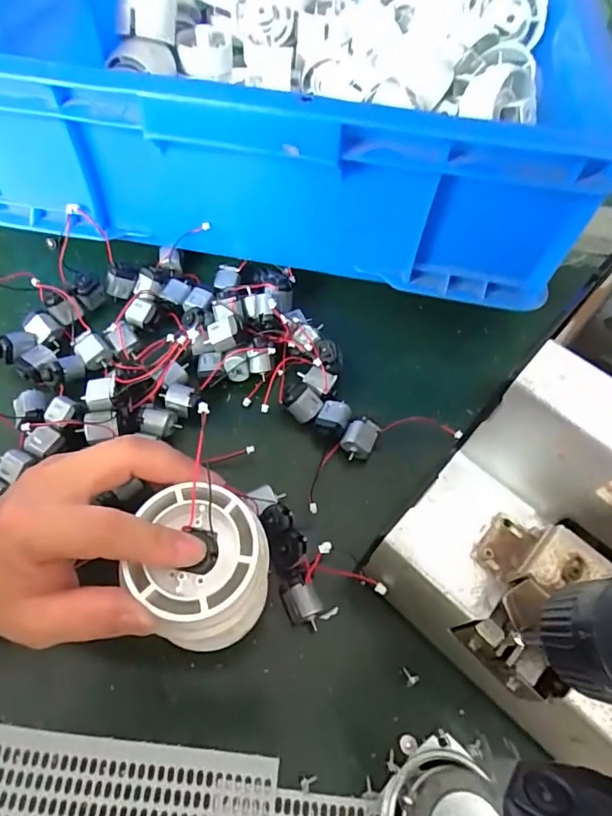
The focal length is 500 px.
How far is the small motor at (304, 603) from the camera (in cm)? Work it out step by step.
Opposite edges: (295, 583), (313, 630)
True span ≈ 2.6 cm
Apparent span = √((313 - 295)² + (630 - 583)²) = 50 px
Depth = focal length · true span / apparent span = 500 · 2.6 / 50 = 26.0 cm
